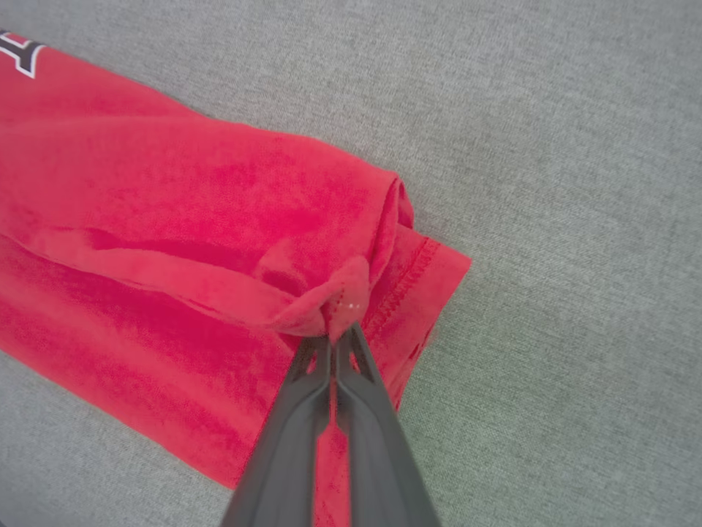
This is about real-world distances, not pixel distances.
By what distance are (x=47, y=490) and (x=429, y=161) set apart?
236mm

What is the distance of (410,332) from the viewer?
129mm

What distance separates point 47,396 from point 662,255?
28.0 cm

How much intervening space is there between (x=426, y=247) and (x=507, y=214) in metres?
0.045

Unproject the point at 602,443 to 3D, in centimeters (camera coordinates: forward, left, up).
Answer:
(14.0, -9.6, -6.9)

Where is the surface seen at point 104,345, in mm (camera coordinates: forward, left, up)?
(148, 106, -35)

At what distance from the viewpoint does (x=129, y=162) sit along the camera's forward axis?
146mm

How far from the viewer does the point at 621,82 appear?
0.158m

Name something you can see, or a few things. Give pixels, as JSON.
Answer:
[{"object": "red hem", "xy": [344, 301]}]

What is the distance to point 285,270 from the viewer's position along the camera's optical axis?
0.431 ft

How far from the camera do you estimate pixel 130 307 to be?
14.8 centimetres

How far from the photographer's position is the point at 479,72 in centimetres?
16.1

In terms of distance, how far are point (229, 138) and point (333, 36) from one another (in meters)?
0.075

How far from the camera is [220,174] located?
14.1 centimetres

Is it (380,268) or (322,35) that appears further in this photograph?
(322,35)

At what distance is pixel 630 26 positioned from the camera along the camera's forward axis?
0.164 m
